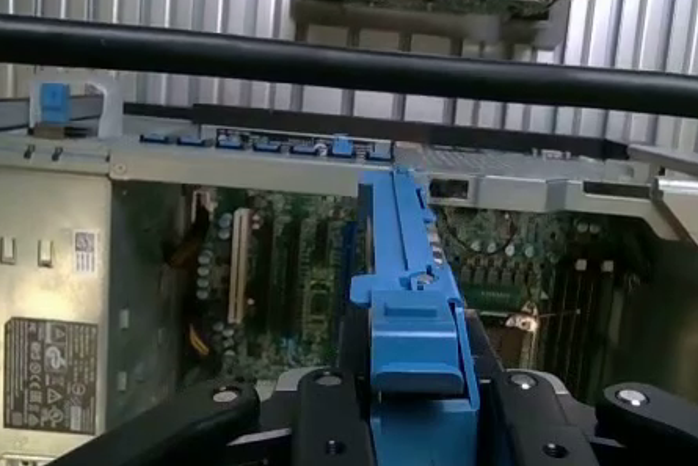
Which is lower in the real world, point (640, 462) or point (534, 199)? point (534, 199)
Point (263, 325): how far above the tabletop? about 0.9 inches
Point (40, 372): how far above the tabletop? about 6.6 inches
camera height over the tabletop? about 19.0 inches
